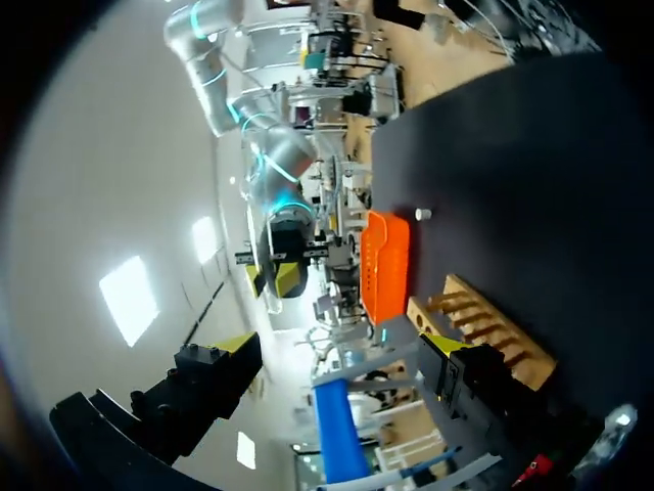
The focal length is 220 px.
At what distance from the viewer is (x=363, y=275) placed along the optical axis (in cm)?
66.0

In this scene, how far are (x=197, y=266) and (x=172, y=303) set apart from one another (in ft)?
2.68

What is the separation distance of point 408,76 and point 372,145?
1625 mm

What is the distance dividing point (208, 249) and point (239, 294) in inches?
52.19

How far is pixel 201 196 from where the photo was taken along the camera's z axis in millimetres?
2777

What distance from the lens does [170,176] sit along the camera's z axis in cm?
188.2

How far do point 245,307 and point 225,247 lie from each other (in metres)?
1.32

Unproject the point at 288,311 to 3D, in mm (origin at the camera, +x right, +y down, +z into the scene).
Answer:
(-1413, 1611, 6083)

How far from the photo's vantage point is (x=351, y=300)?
3.44m

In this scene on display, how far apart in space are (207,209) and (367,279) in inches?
129.65

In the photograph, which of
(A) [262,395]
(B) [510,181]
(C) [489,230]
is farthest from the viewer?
(A) [262,395]

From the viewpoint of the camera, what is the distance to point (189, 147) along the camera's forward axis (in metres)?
2.24

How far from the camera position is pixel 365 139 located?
3.04m

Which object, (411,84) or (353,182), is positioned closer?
(411,84)

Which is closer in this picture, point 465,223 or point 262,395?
point 465,223

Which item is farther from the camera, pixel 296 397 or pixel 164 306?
pixel 296 397

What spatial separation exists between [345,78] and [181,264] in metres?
3.16

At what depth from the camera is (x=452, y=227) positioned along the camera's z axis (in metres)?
0.33

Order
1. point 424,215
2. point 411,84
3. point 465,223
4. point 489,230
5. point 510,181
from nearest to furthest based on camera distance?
point 510,181
point 489,230
point 465,223
point 424,215
point 411,84

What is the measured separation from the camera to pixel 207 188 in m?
2.99

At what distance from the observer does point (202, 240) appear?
8.939 feet

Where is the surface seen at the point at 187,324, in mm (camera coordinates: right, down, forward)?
(-1816, 832, 2082)

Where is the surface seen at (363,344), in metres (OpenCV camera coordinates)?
(0.541, 1.830, 4.240)
